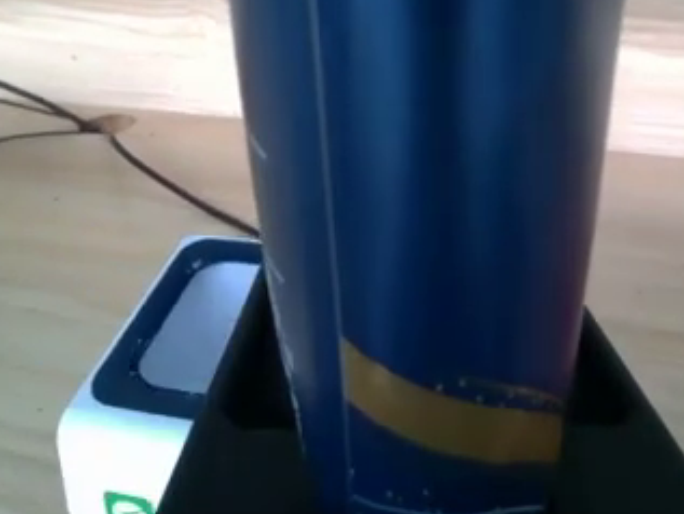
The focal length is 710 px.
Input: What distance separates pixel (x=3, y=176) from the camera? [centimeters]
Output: 50.8
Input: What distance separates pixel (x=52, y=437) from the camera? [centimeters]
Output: 28.8
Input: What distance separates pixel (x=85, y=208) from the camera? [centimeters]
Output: 46.1
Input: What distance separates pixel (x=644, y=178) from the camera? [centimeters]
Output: 46.3
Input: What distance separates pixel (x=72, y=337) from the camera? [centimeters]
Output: 34.4
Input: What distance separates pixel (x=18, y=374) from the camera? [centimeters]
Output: 32.3
